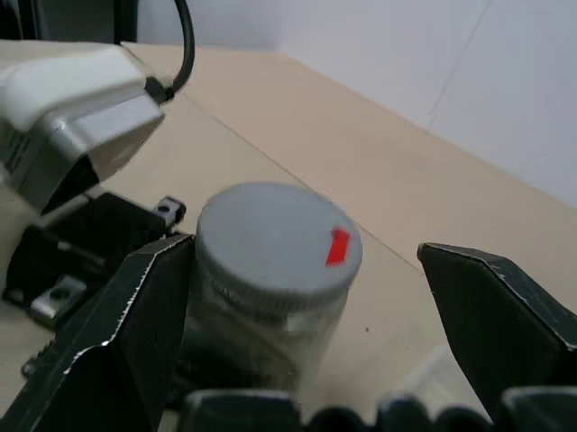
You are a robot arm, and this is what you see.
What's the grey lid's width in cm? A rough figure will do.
5 centimeters
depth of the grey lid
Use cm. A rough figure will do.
9 centimeters
